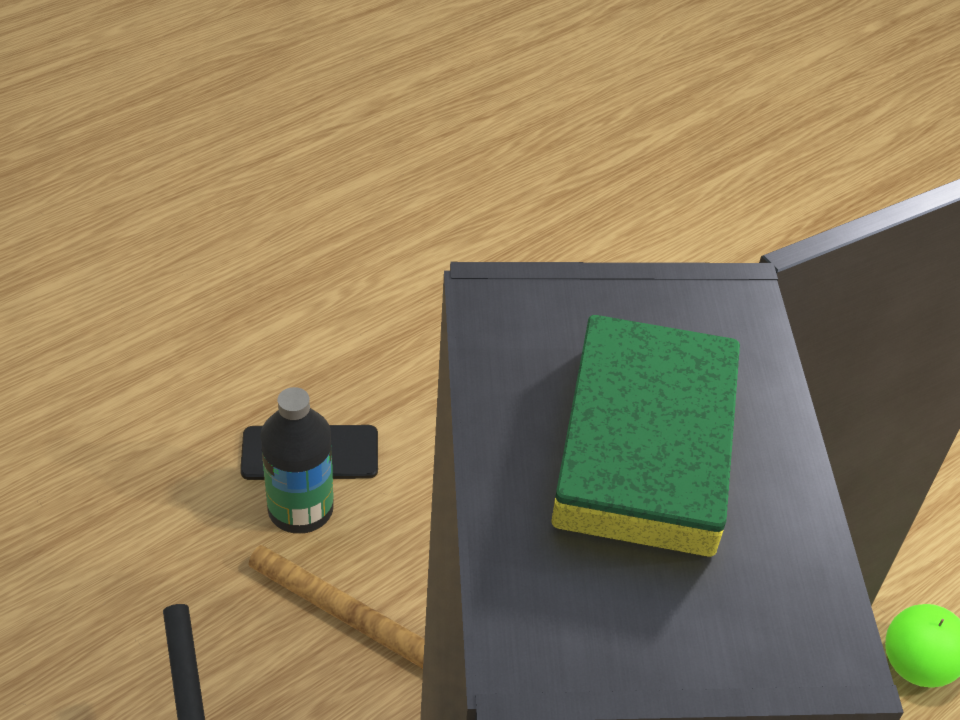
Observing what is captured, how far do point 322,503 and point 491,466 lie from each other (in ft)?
2.585

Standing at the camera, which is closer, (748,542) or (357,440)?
(748,542)

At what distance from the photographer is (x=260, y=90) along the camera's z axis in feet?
6.202

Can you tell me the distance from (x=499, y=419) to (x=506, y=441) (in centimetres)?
1.3

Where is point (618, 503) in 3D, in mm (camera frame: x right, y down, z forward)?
(58, 60, 568)

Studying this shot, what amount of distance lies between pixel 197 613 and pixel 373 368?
364 millimetres

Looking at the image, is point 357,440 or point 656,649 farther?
point 357,440

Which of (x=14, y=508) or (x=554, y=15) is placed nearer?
(x=14, y=508)

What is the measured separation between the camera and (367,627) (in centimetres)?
130.0

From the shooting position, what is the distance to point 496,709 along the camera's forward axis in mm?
528

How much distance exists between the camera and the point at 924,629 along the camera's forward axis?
1.275 m

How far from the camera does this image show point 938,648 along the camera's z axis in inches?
49.84

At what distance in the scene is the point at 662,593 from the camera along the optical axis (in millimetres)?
569

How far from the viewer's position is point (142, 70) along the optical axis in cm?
190.6

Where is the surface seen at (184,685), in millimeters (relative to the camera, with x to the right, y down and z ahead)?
(-245, 269, 1125)

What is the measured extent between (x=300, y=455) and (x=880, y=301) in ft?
2.186

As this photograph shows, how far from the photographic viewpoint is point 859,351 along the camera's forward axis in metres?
0.821
